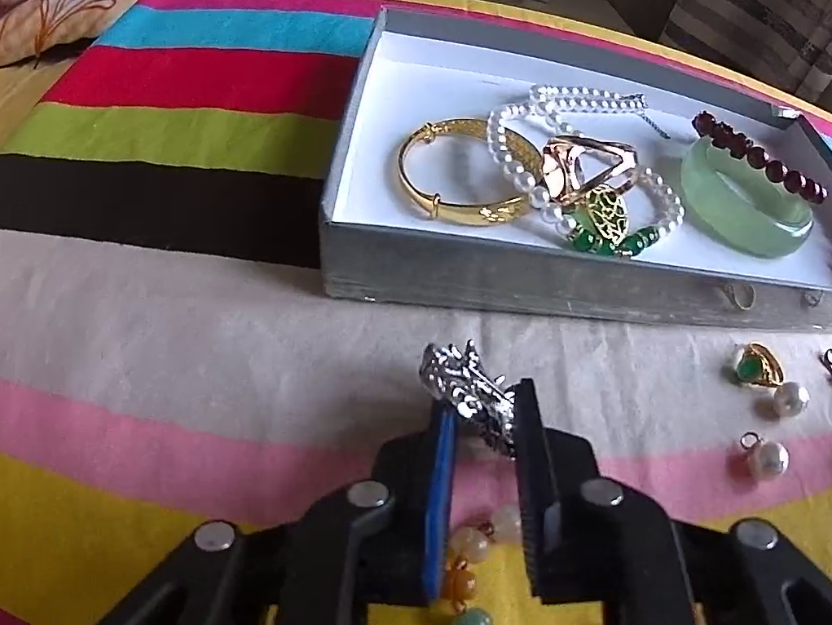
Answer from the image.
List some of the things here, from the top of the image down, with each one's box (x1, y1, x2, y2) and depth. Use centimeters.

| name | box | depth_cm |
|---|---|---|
| white pearl necklace | [487, 86, 685, 237] | 23.6 |
| dark red bead bracelet | [692, 112, 827, 205] | 23.4 |
| gold bangle | [397, 118, 542, 226] | 18.4 |
| green jade bangle | [680, 139, 813, 258] | 21.1 |
| green gemstone gold ring | [733, 343, 785, 388] | 16.4 |
| pearl earring | [771, 380, 810, 418] | 15.6 |
| pearl earring | [739, 431, 790, 481] | 13.6 |

